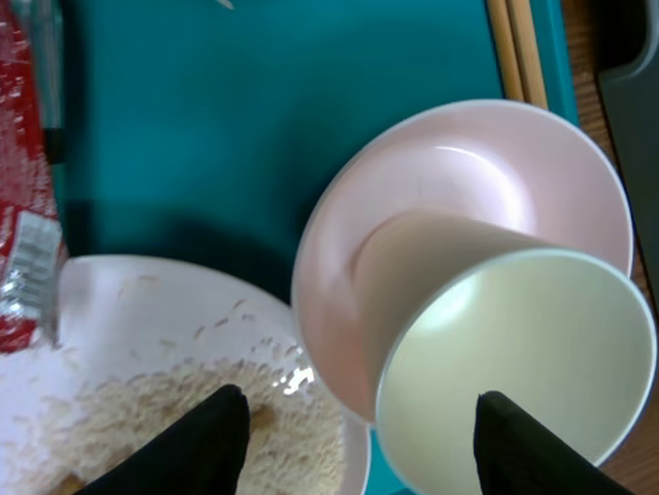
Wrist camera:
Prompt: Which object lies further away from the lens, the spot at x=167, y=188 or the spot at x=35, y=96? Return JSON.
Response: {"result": "spot at x=167, y=188"}

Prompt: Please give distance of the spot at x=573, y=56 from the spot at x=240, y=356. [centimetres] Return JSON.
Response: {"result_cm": 18.2}

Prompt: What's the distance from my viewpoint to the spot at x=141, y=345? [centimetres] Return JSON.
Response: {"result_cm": 17.9}

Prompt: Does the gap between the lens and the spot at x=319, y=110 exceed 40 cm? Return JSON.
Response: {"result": false}

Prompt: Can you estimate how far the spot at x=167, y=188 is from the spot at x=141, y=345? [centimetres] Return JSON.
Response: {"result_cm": 6.1}

